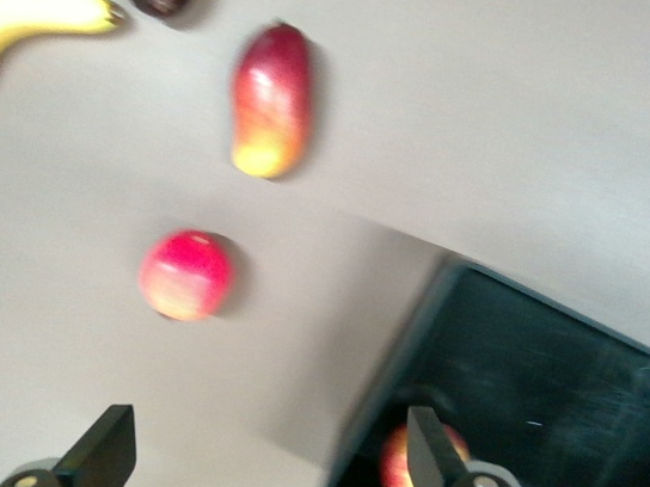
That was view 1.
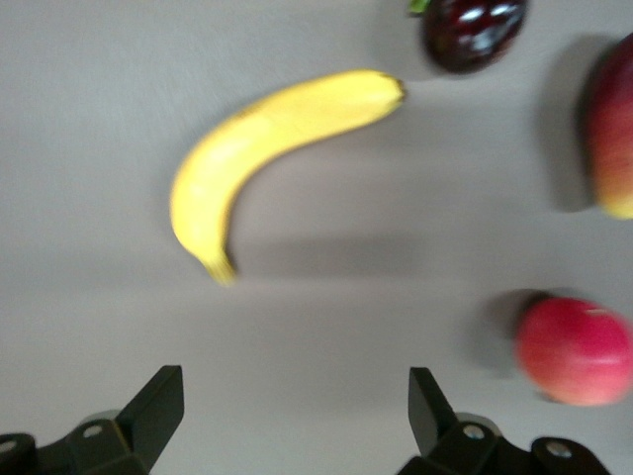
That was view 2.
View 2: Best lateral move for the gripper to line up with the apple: right.
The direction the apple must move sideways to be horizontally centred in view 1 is right.
